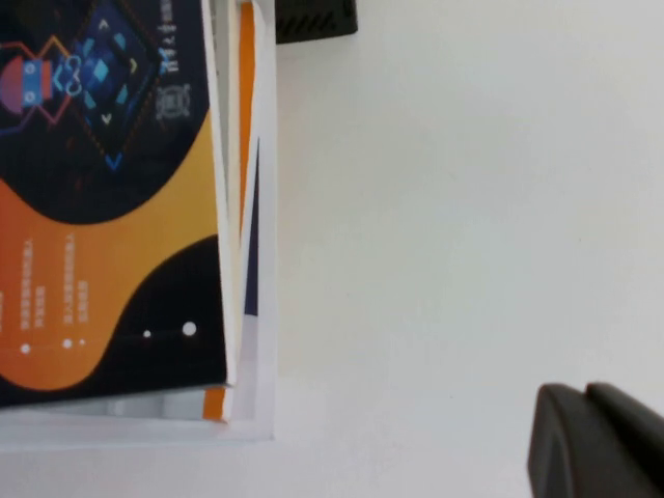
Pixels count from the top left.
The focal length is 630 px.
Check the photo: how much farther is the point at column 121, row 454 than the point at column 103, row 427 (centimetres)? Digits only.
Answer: 4.7
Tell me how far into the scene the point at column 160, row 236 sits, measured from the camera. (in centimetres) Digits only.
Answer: 23.0
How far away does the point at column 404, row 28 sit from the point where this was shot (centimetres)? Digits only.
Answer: 35.2
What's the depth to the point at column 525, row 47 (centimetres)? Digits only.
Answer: 34.0
